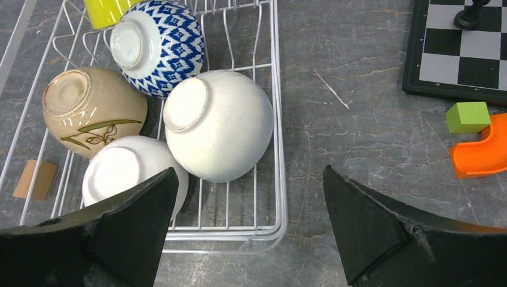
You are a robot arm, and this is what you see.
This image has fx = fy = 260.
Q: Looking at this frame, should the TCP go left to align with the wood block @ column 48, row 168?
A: yes
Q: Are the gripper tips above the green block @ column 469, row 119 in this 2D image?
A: no
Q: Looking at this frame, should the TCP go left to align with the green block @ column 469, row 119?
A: no
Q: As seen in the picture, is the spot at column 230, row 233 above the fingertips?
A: no
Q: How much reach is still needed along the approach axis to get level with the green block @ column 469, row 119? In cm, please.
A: 9.4 cm
